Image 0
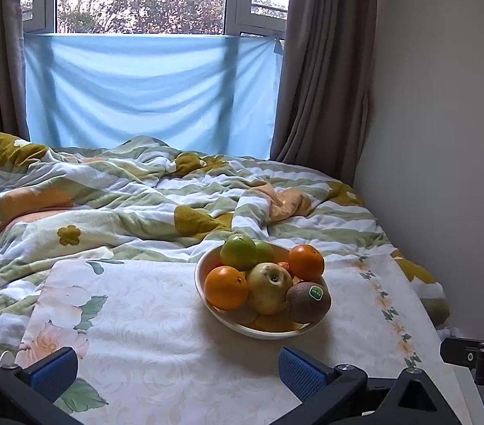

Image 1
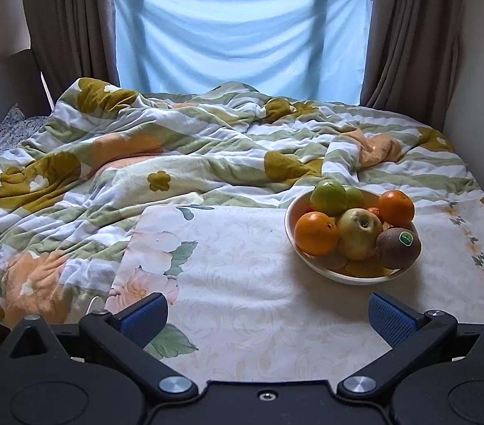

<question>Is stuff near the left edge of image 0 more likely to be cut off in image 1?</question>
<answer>no</answer>
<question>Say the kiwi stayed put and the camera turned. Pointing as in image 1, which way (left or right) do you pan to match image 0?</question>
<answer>right</answer>
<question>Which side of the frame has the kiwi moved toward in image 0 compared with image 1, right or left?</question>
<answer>left</answer>
